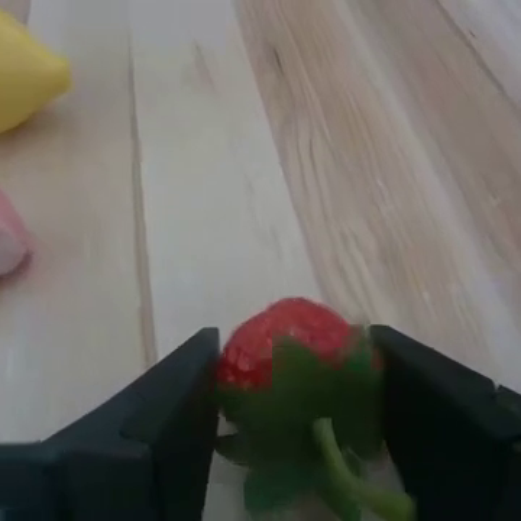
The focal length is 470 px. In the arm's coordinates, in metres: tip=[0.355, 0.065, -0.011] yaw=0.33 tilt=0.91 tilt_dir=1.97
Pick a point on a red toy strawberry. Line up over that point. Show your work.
Red toy strawberry: pixel (293, 359)
Where the gripper would land: (297, 343)
Gap right in the image ≈ -0.001 m
Gap up in the image ≈ -0.011 m
Image right, in the arm's axes = (cos(yaw), sin(yaw)) = (cos(0.33), sin(0.33)) = (0.946, 0.324)
Image up, in the arm's axes = (-sin(yaw), cos(yaw)) = (-0.324, 0.946)
Move = gap right * image right + gap up * image up = -0.001 * (0.946, 0.324) + (-0.011) * (-0.324, 0.946) = (0.003, -0.011) m
New position = tip + move = (0.355, 0.065) + (0.003, -0.011) = (0.358, 0.054) m
Length of the move = sqrt(0.003^2 + (-0.011)^2) = 0.011 m
Already lined up (within 0.02 m)? 0.011 < 0.02, so yes
